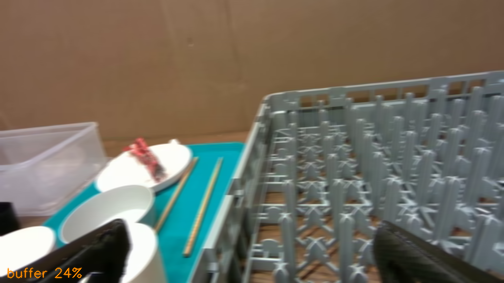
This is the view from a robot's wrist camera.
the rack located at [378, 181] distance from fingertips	264mm
